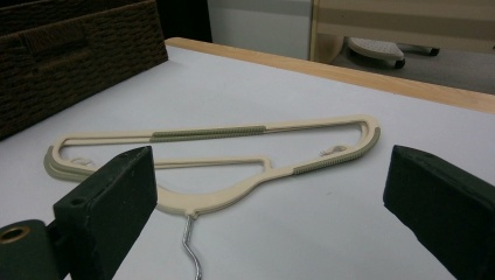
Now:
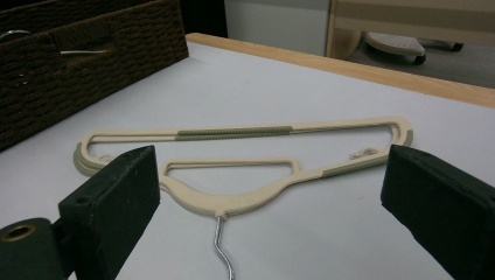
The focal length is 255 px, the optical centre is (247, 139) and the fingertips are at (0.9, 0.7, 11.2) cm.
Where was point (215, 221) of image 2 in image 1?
[184, 220]
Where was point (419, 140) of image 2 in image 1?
[386, 137]
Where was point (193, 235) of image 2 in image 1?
[162, 234]
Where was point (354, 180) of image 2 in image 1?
[323, 176]
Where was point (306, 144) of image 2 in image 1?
[279, 142]
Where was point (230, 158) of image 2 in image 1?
[203, 157]
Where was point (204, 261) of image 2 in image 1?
[172, 260]
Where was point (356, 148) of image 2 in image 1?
[327, 146]
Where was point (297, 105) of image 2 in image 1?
[272, 106]
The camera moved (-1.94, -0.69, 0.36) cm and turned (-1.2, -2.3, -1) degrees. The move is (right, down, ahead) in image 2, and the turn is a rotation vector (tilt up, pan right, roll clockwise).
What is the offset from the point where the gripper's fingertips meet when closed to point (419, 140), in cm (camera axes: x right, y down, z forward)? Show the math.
Match in image 1: (386, 137)
Lens distortion: small
Without the rotation = (386, 137) rotated by (1.2, 2.3, 1) degrees = (400, 134)
Shift in x = 400 - 419 = -19 px
Pixels from centre = 400 - 247 = 153 px
Depth = (focal length * move right - pixels from centre * move ahead) / shift = (255 * (-1.94) - 153 * 0.36) / (-19) = (-494.7 - 55.08) / (-19) = -549.78 / (-19) = 28.9 cm
Right of the camera: about 19.8 cm
Down from the camera: about 0.1 cm
From the fingertips = (right, down, depth) - fingertips = (19.8, 0.1, 28.9) - (0.9, 0.7, 11.2) = (18.9, -0.6, 17.7) cm
If I closed now, would that point be between the fingertips? no
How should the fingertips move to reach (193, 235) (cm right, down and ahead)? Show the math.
Match in image 1: (162, 234)
Lens distortion: small
Without the rotation = (162, 234) rotated by (1.2, 2.3, 1) degrees = (172, 225)
Shift in x = 172 - 193 = -21 px
Pixels from centre = 172 - 247 = -75 px
Depth = (focal length * move right - pixels from centre * move ahead) / shift = (255 * (-1.94) - (-75) * 0.36) / (-21) = (-494.7 - (-27)) / (-21) = -467.7 / (-21) = 22.3 cm
Right of the camera = (x - centre x) * depth / focal length = (193 - 247) * 22.3 / 255 = -4.7 cm
Down from the camera = (y - centre y) * depth / focal length = (235 - 139) * 22.3 / 255 = 8.4 cm
From the fingertips = (right, down, depth) - fingertips = (-4.7, 8.4, 22.3) - (0.9, 0.7, 11.2) = (-5.6, 7.7, 11.1) cm
If I closed now, would that point be between the fingertips? no
